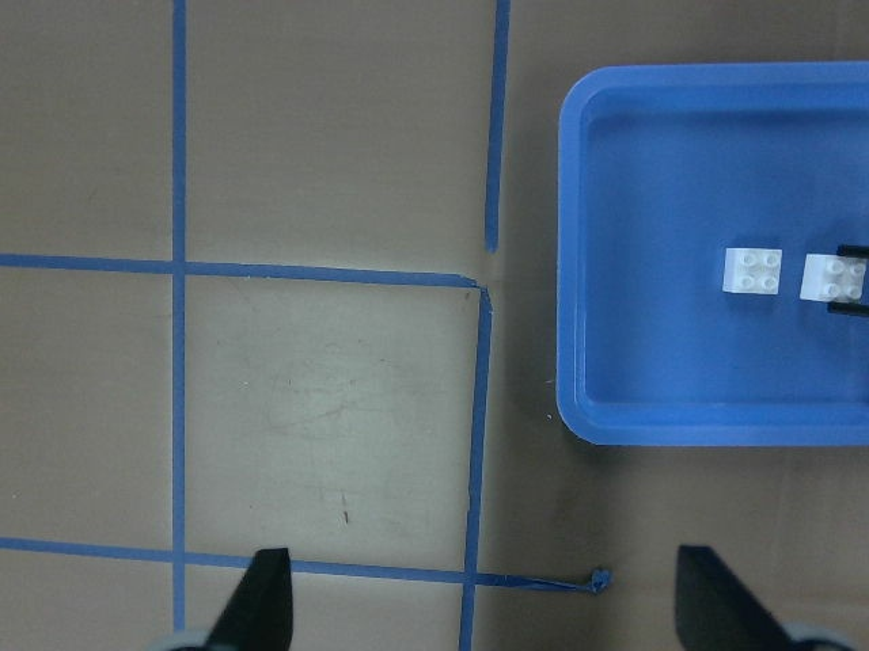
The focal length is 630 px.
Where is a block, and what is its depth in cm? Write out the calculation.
Position in the image: (752, 270)
Endpoints: (725, 269), (780, 272)
Size in pixels = sqrt((780 - 725)^2 + (272 - 269)^2) = 55 px
Real size ≈ 3.9 cm
Distance = focal length * real size / size in pixels = 630 * 3.9 / 55 = 44.7 cm
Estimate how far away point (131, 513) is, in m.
0.52
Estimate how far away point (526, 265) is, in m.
0.48
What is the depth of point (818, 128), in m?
0.45
